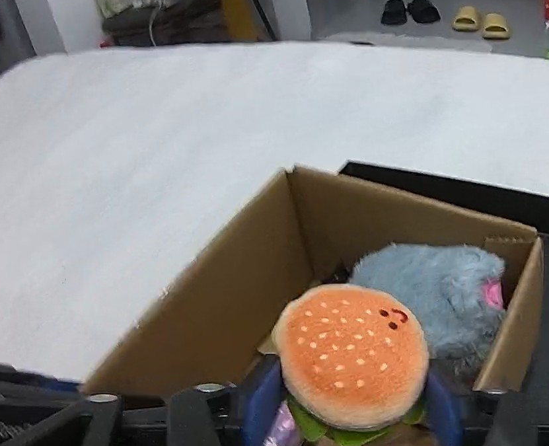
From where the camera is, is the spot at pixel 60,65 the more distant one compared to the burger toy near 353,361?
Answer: yep
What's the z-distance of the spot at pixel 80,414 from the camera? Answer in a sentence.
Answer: Measured from the camera, the spot at pixel 80,414 is 9.2 cm away.
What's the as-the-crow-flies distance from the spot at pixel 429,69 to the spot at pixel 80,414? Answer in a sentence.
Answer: The actual distance between the spot at pixel 429,69 and the spot at pixel 80,414 is close to 54.4 cm.
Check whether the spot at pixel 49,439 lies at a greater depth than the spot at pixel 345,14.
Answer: nope
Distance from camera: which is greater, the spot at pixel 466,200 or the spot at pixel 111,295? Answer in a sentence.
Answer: Given the spot at pixel 466,200 and the spot at pixel 111,295, the farther one from the lens is the spot at pixel 111,295.
